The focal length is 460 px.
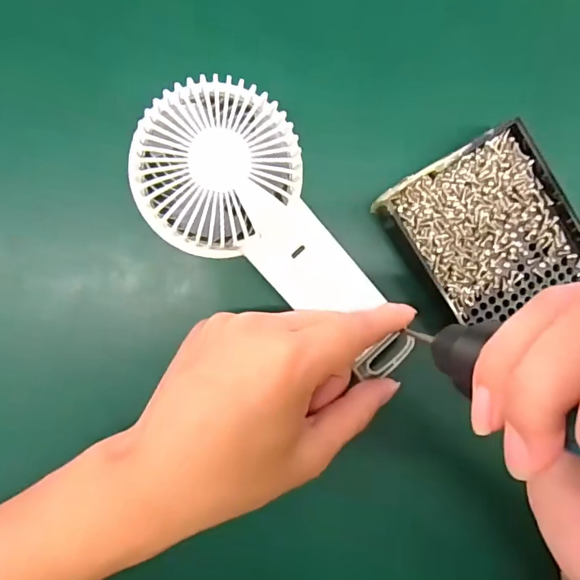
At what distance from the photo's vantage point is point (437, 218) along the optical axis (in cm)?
24.9

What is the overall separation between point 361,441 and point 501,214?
165mm

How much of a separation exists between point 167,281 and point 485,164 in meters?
0.185

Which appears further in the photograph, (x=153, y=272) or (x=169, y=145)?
(x=153, y=272)

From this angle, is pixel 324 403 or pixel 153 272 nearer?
pixel 324 403

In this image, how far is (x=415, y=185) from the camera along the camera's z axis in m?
0.249

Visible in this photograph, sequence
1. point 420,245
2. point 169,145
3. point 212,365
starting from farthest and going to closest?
point 420,245, point 169,145, point 212,365

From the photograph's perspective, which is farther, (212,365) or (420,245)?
(420,245)

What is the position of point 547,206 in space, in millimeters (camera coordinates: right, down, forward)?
(146, -47, 262)

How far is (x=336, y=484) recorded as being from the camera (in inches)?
11.80

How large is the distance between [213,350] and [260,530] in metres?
0.151

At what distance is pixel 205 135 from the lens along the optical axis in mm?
208

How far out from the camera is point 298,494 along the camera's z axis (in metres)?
0.294

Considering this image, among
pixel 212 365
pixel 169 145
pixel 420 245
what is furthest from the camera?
pixel 420 245

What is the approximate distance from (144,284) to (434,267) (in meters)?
0.158

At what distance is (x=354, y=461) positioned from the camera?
11.94 inches

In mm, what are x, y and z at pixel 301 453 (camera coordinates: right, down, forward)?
(5, 72, 203)

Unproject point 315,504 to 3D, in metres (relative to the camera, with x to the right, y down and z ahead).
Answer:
(0.016, 0.137, 0.296)

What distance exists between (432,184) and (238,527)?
0.232 meters

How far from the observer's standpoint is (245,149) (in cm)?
21.6

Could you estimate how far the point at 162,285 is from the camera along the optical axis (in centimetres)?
25.4

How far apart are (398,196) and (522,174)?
0.073m

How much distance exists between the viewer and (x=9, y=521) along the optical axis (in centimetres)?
20.6
